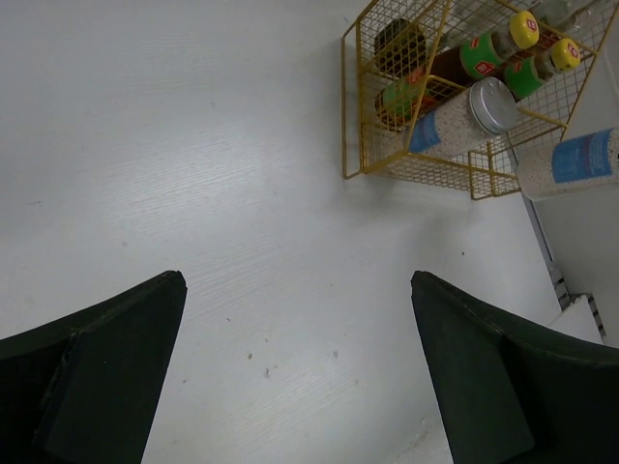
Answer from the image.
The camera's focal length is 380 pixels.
The spot at (x=15, y=171) is how far from the camera? Round it. Say it as you would aloud. thirty-four centimetres
The spot at (x=42, y=158) or the spot at (x=327, y=374): which one is nearer the camera? the spot at (x=42, y=158)
I'd like the distance from the camera to the spot at (x=333, y=377). Round it. Say it as you would aloud. forty-six centimetres
What distance separates the spot at (x=74, y=85) from the camera? Round it. Say it as you would aloud. thirty-seven centimetres
Report the depth value at the spot at (x=139, y=119). Round it. Say it as you would aloud. thirty-nine centimetres
What's the camera depth reading for the spot at (x=128, y=26)? Round it. Say it as you would aloud. forty centimetres
